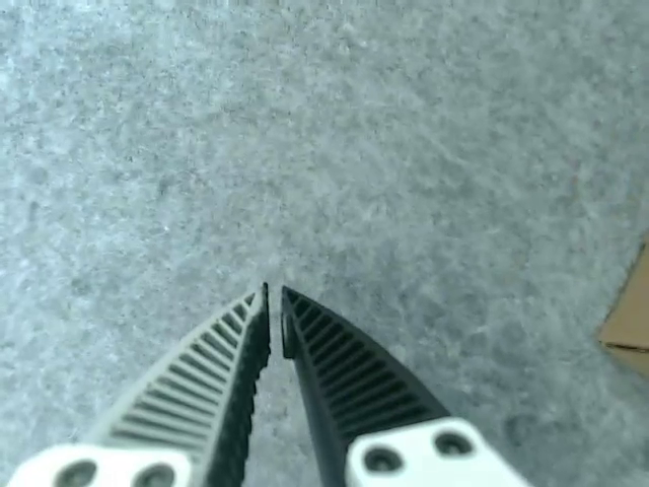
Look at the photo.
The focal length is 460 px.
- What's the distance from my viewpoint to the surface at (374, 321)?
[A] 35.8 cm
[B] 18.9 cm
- [B]
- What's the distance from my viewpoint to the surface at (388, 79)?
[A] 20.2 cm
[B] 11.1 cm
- [A]
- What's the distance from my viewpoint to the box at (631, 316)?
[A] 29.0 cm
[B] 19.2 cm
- [B]
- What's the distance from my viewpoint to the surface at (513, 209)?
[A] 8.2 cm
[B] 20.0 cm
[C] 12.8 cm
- [B]
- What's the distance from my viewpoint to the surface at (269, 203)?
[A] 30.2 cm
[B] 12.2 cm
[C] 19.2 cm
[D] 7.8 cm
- [C]
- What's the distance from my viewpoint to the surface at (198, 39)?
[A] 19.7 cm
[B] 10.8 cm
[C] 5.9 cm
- [A]
